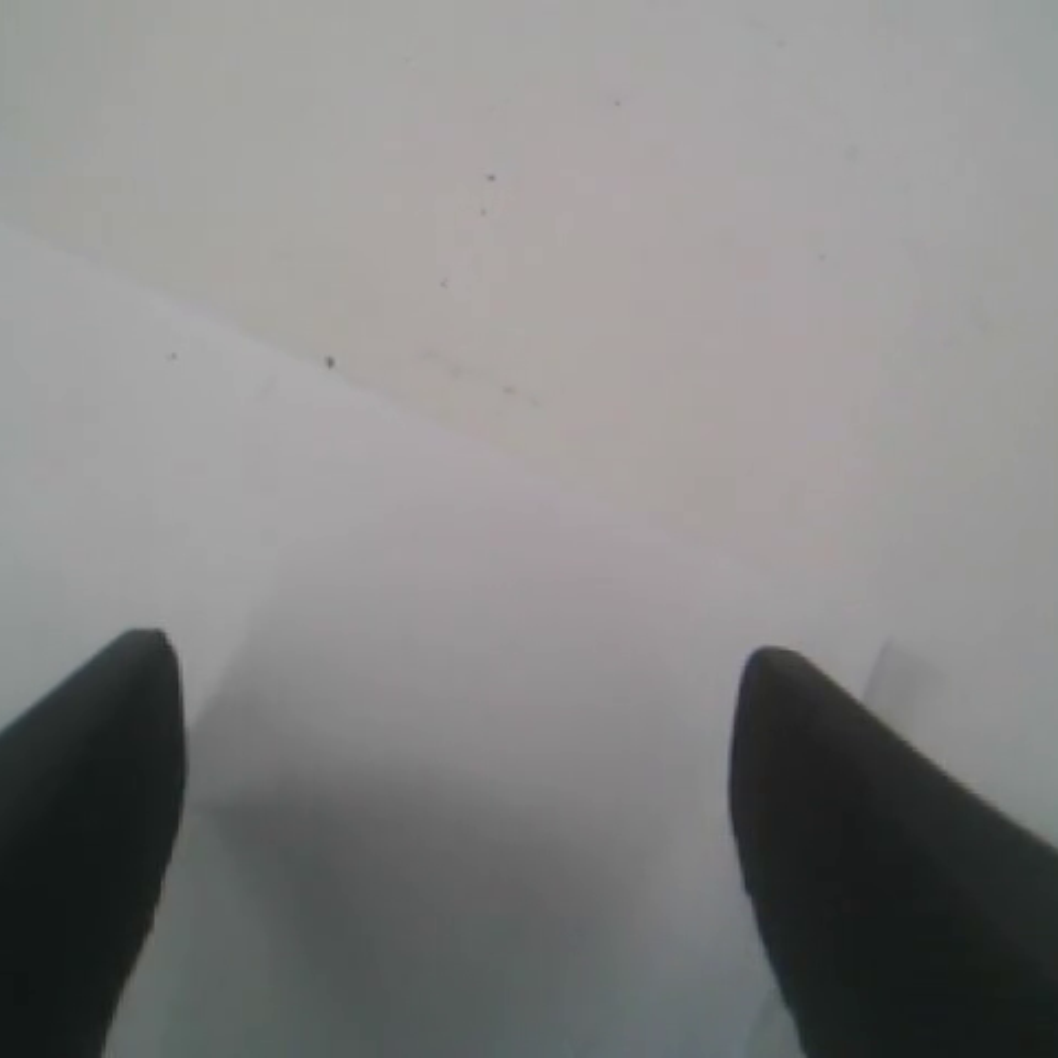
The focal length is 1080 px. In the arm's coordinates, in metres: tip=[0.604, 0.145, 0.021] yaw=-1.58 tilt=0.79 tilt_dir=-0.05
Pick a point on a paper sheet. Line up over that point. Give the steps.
Paper sheet: pixel (7, 444)
Where the gripper would land: (471, 801)
Error right in the image ≈ -0.067 m
Error up in the image ≈ 0.048 m
Image right, in the arm's axes = (cos(yaw), sin(yaw)) = (cos(-1.58), sin(-1.58)) = (-0.009, -1.000)
Image up, in the arm's axes = (-sin(yaw), cos(yaw)) = (1.000, -0.009)
Move = error right × image right + error up × image up = -0.067 × (-0.009, -1.000) + 0.048 × (1.000, -0.009) = (0.049, 0.067) m
Target = tip + move = (0.604, 0.145) + (0.049, 0.067) = (0.653, 0.212) m
Length of the move = √(0.049² + 0.067²) = 0.083 m
Lined up before moving (within 0.02 m)? 0.083 ≥ 0.02, so no
